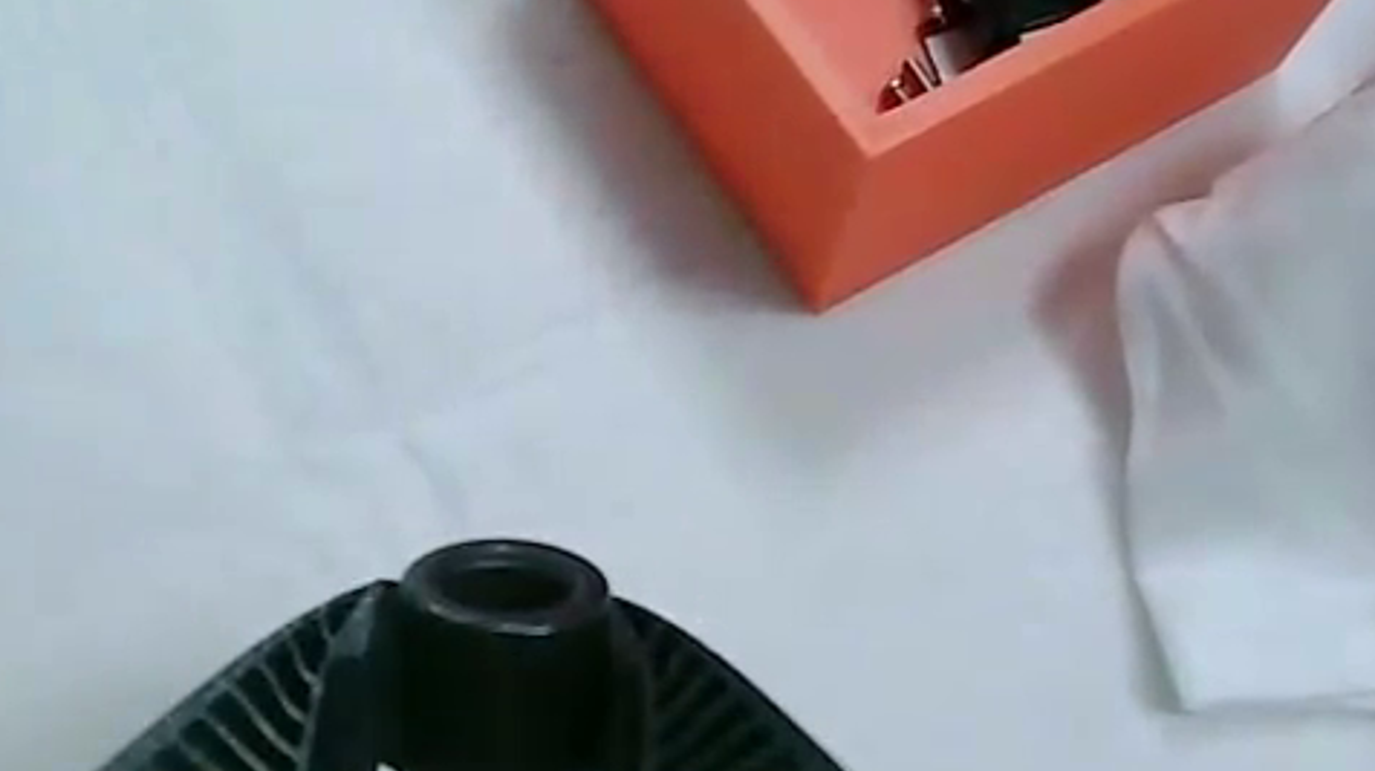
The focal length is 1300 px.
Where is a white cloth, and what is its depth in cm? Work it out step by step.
Position in the image: (1275, 295)
Opposite edges: (1279, 148), (1279, 700)
Span in pixels = 700 - 148 = 552 px
Physical span ~ 8.2 cm
Distance from the camera = focal length * physical span / span in pixels = 1300 * 8.2 / 552 = 19.3 cm
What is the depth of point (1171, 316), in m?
0.201
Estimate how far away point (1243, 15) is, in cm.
20.3
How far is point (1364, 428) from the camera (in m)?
0.194
